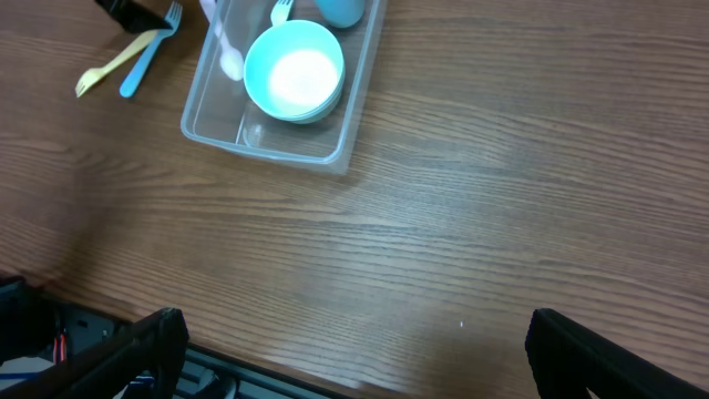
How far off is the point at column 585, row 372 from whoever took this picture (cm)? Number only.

7.2

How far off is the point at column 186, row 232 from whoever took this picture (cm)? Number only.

47.6

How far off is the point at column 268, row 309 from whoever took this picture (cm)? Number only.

43.8

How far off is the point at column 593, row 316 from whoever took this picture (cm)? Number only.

37.5

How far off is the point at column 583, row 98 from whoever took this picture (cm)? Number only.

41.7

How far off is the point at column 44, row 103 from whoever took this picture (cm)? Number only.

56.0

